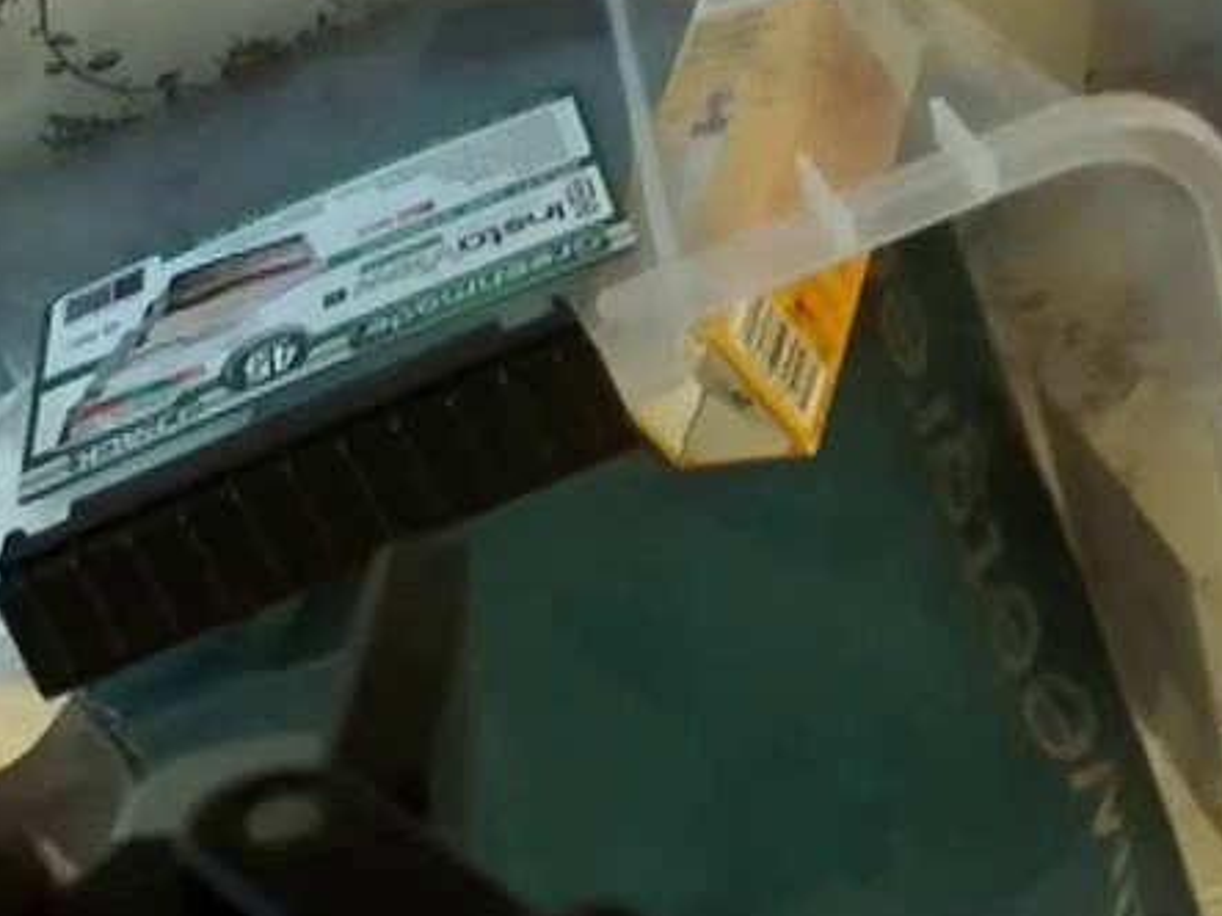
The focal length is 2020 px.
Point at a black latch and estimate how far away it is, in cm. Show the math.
Location: (310, 492)
Endpoints: (7, 626), (605, 369)
Apparent size = √((605 − 7)² + (626 − 369)²) = 651 px
True size ≈ 12.5 cm
Depth = focal length × true size ÷ apparent size = 2020 × 12.5 ÷ 651 = 38.8 cm
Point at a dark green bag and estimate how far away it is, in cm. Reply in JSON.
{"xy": [779, 727], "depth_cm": 52.4}
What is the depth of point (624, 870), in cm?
52.0
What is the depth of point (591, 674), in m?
0.501
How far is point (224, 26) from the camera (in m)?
0.595
